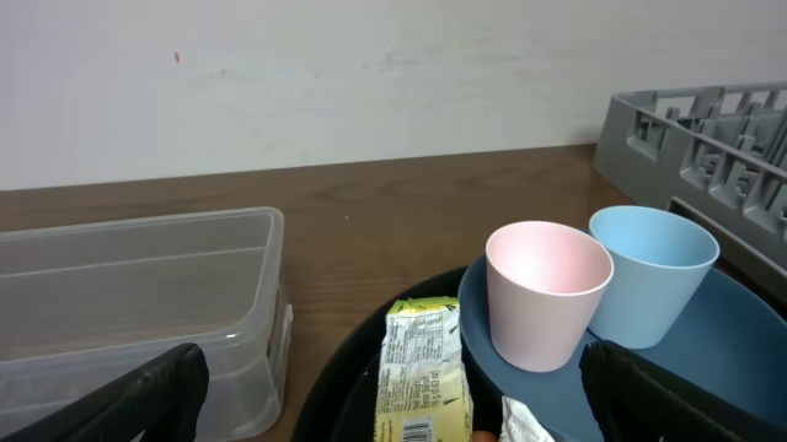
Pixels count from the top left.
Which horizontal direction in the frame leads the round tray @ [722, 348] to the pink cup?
left
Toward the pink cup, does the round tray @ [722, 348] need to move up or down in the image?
up
